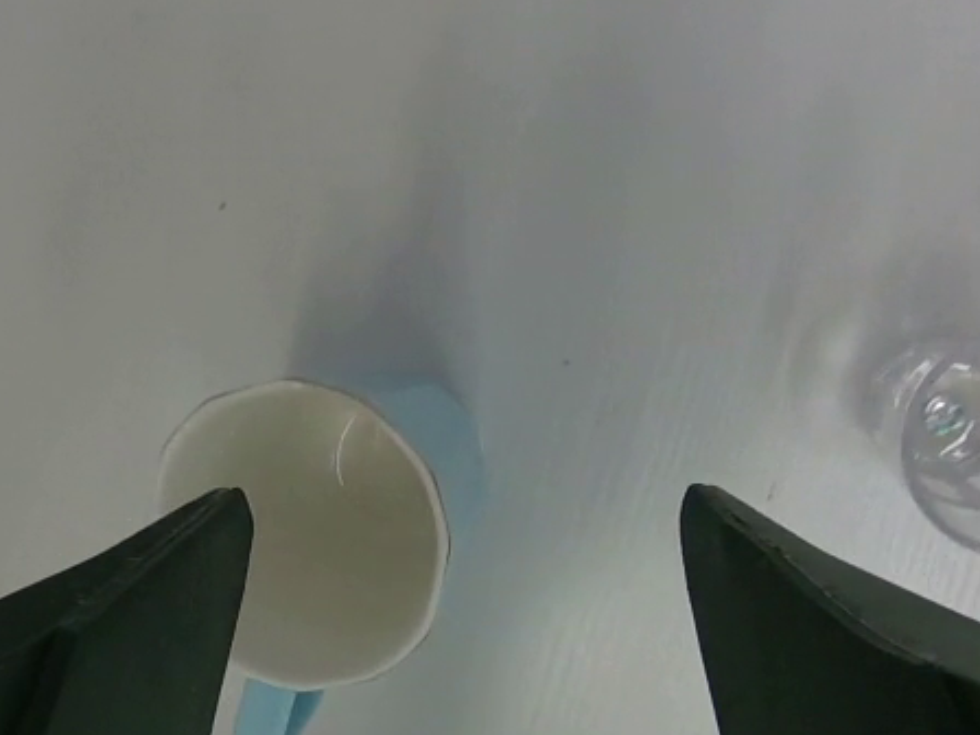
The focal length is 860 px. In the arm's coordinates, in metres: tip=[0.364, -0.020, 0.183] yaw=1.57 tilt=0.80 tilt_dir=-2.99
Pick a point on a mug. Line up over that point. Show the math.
Mug: at (362, 475)
Going straight down, the gripper lands at: (543, 414)
Gap right in the image ≈ -0.071 m
Gap up in the image ≈ -0.024 m
Image right, in the arm's axes = (cos(yaw), sin(yaw)) = (cos(1.57), sin(1.57)) = (0.001, 1.000)
Image up, in the arm's axes = (-sin(yaw), cos(yaw)) = (-1.000, 0.001)
Move = gap right × image right + gap up × image up = -0.071 × (0.001, 1.000) + (-0.024) × (-1.000, 0.001) = (0.024, -0.071) m
New position = tip + move = (0.364, -0.020) + (0.024, -0.071) = (0.388, -0.091) m
Length of the move = √(0.024² + (-0.071)²) = 0.075 m
Already lined up (within 0.02 m)? 0.075 ≥ 0.02, so no
